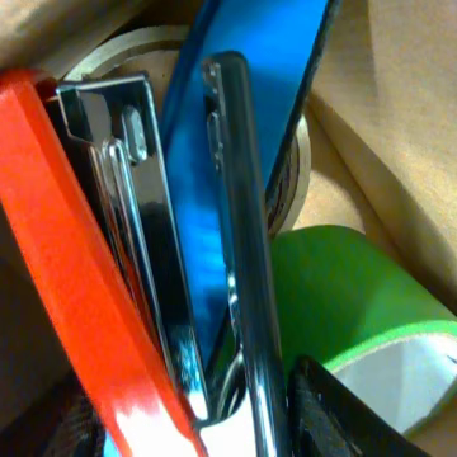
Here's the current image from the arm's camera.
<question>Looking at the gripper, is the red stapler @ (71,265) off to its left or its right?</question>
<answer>left</answer>
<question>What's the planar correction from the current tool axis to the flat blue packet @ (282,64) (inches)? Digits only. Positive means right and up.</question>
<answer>[0.6, 2.6]</answer>
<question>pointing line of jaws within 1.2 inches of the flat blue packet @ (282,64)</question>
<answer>no</answer>
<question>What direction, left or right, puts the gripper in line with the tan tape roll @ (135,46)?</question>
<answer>left</answer>
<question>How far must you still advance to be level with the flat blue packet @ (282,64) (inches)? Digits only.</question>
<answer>0.4</answer>
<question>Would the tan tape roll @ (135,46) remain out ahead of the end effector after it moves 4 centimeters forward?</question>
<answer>yes</answer>
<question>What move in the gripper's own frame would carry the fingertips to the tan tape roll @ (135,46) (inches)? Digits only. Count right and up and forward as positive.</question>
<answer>[-0.8, 2.6, 2.5]</answer>
